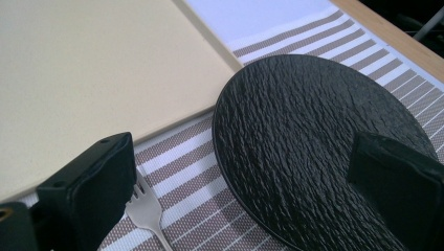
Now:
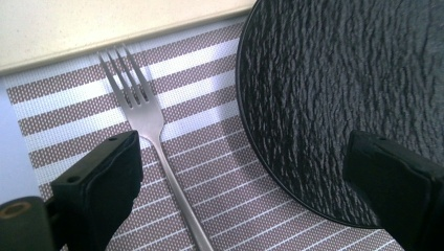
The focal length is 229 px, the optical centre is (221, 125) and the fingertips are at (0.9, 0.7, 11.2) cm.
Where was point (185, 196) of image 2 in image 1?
out of view
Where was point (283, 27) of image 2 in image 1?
[243, 111]
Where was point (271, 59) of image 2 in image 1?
[241, 135]
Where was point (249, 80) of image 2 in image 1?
[227, 154]
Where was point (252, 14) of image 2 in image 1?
[217, 107]
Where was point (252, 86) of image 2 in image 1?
[231, 159]
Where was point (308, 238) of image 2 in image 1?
out of view
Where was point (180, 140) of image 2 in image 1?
[179, 223]
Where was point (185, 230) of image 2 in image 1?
out of view
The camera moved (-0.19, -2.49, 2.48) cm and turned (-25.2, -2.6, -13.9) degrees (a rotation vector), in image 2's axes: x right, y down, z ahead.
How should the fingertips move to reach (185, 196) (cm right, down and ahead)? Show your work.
Same point in image 1: out of view, so can't triangulate
Estimated depth ≈ 16.1 cm
Right of the camera = (x − centre x) × depth ÷ focal length = (185 − 221) × 16.1 ÷ 229 = -2.5 cm
Down from the camera = (y − centre y) × depth ÷ focal length = (196 − 125) × 16.1 ÷ 229 = 5.0 cm
Offset = (right, down, depth) − fingertips = (-2.5, 5.0, 16.1) − (0.9, 0.7, 11.2) = (-3.4, 4.3, 4.9) cm
Between the fingers? no
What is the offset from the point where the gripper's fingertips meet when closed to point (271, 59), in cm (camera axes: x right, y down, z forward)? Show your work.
Same point in image 1: (241, 135)
Lens distortion: small
Without the rotation = (241, 135) rotated by (25.2, 2.6, 13.9) degrees = (263, 37)
Disparity in y = 37 − 59 = -22 px
Pixels from centre = 37 − 125 = -88 px
Depth = (focal length × move down − pixels from centre × move ahead) ÷ disparity = (229 × (-2.49) − (-88) × 2.48) ÷ (-22) = (-570.21 − (-218.24)) ÷ (-22) = -351.97 ÷ (-22) = 16.0 cm
Right of the camera = (x − centre x) × depth ÷ focal length = (271 − 221) × 16.0 ÷ 229 = 3.5 cm
Down from the camera = (y − centre y) × depth ÷ focal length = (59 − 125) × 16.0 ÷ 229 = -4.6 cm
Offset = (right, down, depth) − fingertips = (3.5, -4.6, 16.0) − (0.9, 0.7, 11.2) = (2.6, -5.3, 4.8) cm
Between the fingers? no
